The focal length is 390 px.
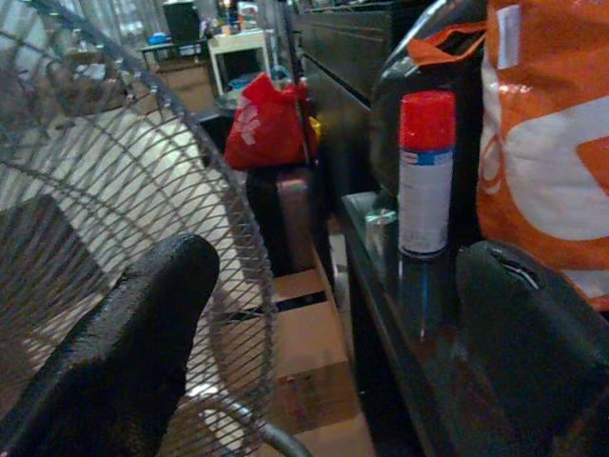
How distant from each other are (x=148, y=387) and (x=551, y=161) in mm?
377

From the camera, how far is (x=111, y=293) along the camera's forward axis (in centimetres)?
7.0

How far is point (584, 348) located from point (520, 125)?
13.92 inches

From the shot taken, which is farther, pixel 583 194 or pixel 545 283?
pixel 583 194

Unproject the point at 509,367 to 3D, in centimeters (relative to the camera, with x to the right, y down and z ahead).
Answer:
(4.1, 2.8, 7.8)

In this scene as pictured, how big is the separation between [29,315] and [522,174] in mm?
402

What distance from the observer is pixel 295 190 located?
98.4cm

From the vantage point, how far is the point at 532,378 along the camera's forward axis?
72mm

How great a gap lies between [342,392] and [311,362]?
0.134m

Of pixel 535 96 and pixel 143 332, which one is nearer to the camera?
pixel 143 332

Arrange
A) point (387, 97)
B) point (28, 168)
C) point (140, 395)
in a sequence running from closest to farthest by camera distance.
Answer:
point (140, 395) < point (28, 168) < point (387, 97)

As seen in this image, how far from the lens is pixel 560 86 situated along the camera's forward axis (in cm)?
32.1

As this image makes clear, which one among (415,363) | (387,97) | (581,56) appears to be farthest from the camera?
(387,97)

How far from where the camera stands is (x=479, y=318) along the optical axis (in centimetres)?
8.8

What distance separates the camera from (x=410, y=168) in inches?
17.84

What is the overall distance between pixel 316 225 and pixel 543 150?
71.7cm

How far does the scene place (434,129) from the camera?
41.6cm

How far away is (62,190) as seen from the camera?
19.7cm

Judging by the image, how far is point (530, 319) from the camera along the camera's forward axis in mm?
73

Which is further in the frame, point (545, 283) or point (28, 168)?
point (28, 168)

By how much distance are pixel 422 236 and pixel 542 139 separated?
18.2 cm

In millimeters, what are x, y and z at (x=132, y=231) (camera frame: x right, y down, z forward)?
(-103, 1, 228)

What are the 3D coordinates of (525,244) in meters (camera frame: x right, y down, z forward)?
(0.230, 0.015, 0.404)
